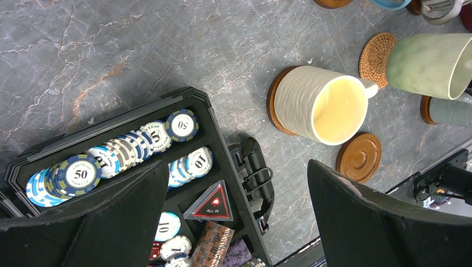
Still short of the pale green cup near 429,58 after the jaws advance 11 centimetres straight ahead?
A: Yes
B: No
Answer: A
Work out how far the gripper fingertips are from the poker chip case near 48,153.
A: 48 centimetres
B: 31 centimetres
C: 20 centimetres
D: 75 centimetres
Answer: C
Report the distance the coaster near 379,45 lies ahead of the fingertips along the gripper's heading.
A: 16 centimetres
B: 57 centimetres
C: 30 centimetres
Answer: C
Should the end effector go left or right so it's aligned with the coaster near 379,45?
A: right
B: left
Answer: A
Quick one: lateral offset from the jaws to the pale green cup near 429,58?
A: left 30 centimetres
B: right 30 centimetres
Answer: B
